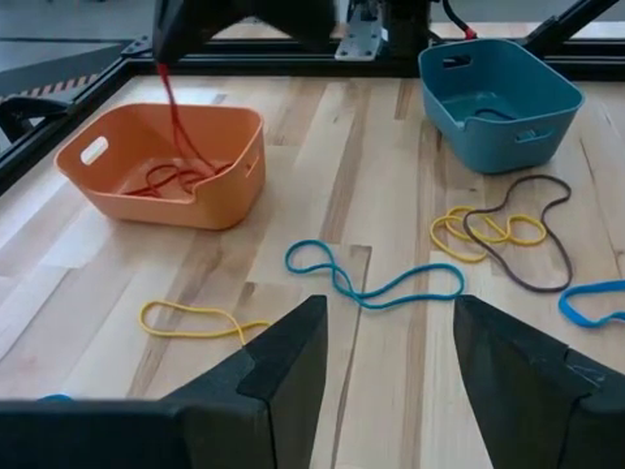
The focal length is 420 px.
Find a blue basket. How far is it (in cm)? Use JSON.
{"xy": [501, 103], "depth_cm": 44.7}
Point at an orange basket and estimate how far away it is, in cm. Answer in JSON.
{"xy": [123, 145], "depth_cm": 38.7}
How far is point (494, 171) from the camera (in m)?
0.37
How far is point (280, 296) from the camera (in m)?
0.30
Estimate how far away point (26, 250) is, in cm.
34.3
